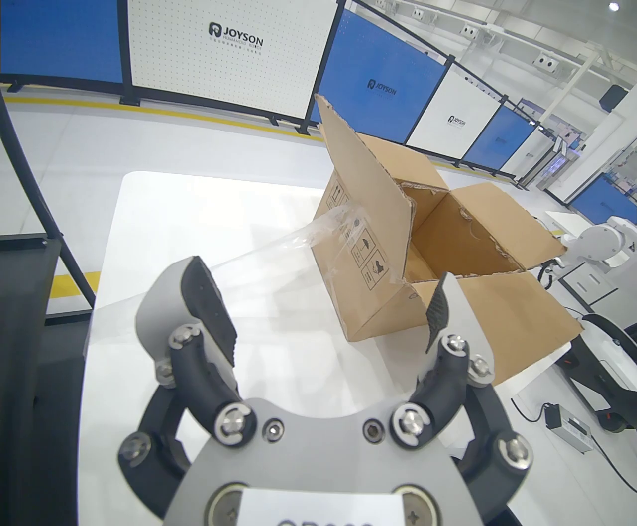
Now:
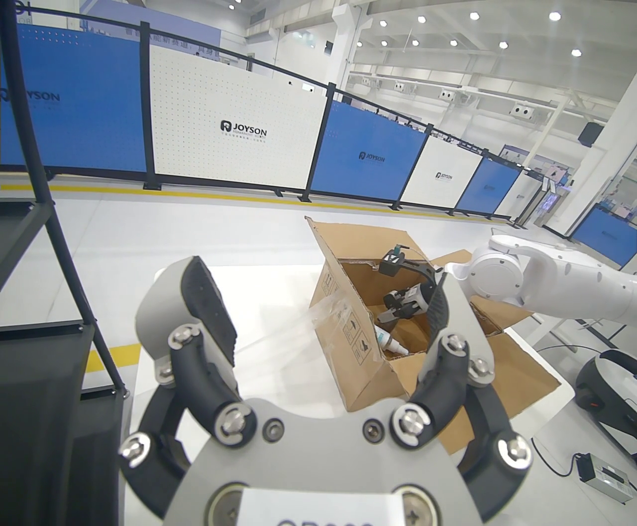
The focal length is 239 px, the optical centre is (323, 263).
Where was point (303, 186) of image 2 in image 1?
[302, 115]
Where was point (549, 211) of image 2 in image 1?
[554, 175]
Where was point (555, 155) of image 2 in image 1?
[570, 117]
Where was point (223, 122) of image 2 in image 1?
[211, 25]
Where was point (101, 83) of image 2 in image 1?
out of view
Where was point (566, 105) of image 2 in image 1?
[593, 62]
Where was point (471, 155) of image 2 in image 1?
[489, 100]
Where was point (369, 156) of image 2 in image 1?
[379, 85]
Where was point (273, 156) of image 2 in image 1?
[270, 74]
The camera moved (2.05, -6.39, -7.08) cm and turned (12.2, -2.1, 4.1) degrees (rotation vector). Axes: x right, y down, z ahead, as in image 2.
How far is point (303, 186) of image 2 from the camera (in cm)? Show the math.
Same point in image 1: (302, 115)
Lens distortion: small
Without the rotation = (302, 115) rotated by (-12.2, 2.1, -4.1) degrees = (305, 180)
Shift in y = 180 - 186 = -6 px, too small to triangulate
Estimated depth ≈ 267.5 cm
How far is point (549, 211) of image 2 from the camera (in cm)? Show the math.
Same point in image 1: (554, 175)
Lens distortion: too large to triangulate
Estimated depth ≈ 467.8 cm
